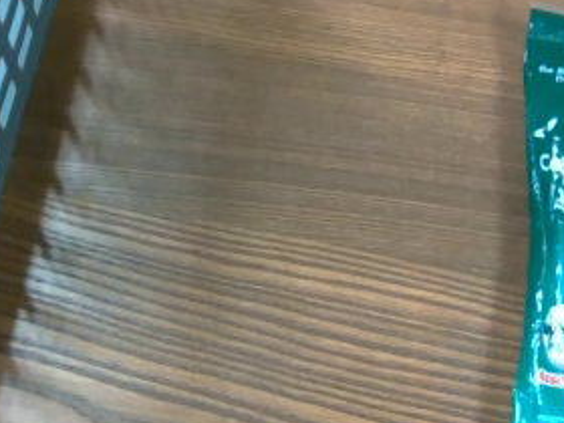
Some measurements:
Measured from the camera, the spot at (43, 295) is 37.0 cm away.
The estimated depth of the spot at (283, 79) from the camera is 41.9 cm.
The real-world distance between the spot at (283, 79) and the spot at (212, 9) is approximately 7.0 cm.
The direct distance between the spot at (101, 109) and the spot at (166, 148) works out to 4.9 cm.
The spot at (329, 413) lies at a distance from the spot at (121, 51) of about 25.9 cm.
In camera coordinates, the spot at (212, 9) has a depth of 43.4 cm.
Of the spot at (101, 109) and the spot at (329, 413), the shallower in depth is the spot at (329, 413).
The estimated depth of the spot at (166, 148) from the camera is 40.2 cm.
